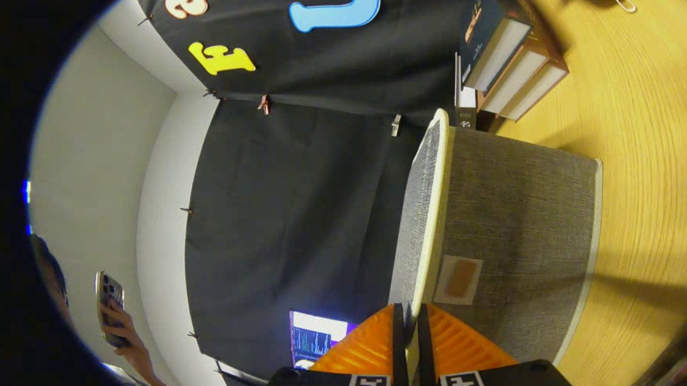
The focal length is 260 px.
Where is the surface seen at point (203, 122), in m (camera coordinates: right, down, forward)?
(-0.983, -0.531, 1.514)

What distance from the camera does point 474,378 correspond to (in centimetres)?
5.3

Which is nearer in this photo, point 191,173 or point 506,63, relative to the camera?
point 506,63

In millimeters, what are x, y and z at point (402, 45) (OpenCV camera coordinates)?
(156, -555, 706)

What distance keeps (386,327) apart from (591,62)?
1.174 feet

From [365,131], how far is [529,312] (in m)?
1.099

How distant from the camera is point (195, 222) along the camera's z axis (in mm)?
1381

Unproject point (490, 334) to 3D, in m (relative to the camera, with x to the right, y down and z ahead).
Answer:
(0.106, 0.130, 0.150)

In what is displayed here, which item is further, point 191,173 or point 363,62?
point 191,173

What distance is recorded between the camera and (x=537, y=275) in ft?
0.499

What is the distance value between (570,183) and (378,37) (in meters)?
0.797

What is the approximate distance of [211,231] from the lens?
133.4 cm

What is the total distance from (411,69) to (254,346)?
167.0 cm

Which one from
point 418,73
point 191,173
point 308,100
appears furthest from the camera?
point 191,173

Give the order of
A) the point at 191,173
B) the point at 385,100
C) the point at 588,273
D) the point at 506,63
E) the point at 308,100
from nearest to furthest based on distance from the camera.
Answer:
1. the point at 588,273
2. the point at 506,63
3. the point at 385,100
4. the point at 308,100
5. the point at 191,173

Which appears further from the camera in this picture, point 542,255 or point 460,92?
point 460,92

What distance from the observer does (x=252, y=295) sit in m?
1.189

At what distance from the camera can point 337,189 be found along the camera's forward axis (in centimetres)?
114.6

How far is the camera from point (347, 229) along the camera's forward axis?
1102mm

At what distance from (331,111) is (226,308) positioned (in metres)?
1.320

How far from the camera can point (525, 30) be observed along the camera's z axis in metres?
0.172

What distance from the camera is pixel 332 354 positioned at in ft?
0.282

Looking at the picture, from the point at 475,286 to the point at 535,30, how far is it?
36.0 centimetres
